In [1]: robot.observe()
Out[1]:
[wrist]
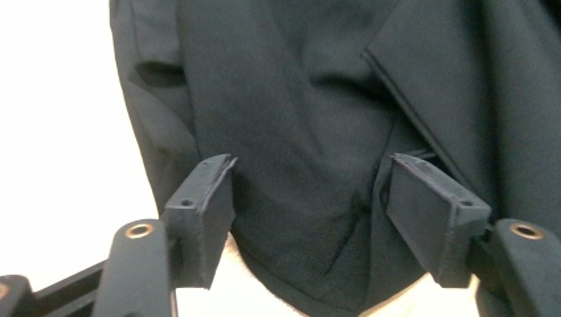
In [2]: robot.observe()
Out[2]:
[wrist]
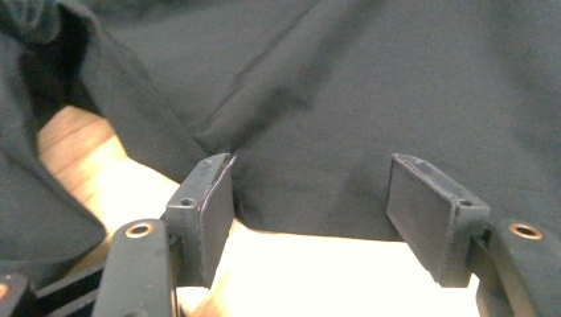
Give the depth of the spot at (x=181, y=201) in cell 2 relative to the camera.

Looks like 0.072 metres.

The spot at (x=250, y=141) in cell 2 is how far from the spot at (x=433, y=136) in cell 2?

Estimated: 0.107 metres.

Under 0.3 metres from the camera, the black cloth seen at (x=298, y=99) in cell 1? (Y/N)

Y

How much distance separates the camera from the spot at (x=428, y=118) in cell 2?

Its depth is about 0.173 metres.

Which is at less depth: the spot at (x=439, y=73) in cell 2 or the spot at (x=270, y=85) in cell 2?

The closer one is the spot at (x=270, y=85) in cell 2.

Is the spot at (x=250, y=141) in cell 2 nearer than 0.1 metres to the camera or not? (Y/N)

N

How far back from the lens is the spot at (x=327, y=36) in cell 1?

It's roughly 0.138 metres from the lens.

